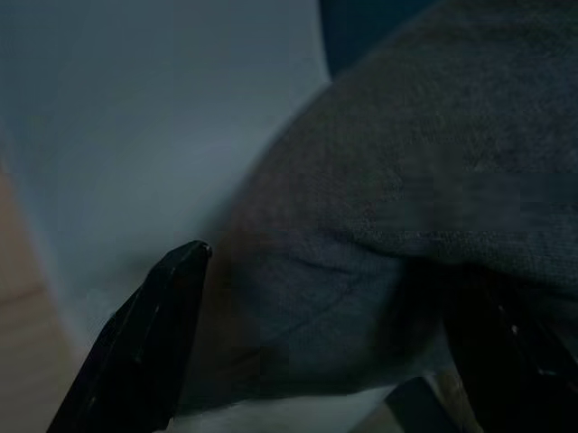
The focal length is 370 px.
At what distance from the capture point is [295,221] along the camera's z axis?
9.8 centimetres

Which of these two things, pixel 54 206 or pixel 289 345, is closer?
pixel 289 345

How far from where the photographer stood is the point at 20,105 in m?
0.31

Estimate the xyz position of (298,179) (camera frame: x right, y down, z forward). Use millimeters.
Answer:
(2, -10, 102)

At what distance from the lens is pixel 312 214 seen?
0.10 metres

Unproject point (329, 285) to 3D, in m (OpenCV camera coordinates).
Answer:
(0.010, 0.019, 0.102)

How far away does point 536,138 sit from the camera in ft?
0.26

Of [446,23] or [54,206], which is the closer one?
[446,23]

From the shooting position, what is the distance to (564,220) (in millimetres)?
80

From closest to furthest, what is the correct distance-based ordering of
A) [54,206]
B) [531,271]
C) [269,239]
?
[531,271]
[269,239]
[54,206]

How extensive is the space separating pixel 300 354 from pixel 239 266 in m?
0.04

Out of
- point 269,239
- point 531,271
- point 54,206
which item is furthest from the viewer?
point 54,206

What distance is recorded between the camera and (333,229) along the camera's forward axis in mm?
93

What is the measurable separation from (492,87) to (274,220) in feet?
0.21

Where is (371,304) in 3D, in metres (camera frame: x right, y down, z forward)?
(0.023, 0.025, 0.105)

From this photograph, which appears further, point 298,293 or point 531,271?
point 298,293

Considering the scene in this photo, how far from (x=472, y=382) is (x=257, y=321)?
0.06 m

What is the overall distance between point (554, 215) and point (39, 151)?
388 millimetres

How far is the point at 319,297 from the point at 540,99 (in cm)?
7.1

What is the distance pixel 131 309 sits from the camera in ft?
0.25

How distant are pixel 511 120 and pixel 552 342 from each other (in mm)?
46

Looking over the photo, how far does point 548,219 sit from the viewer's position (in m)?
0.08

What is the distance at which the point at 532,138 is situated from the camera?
78mm
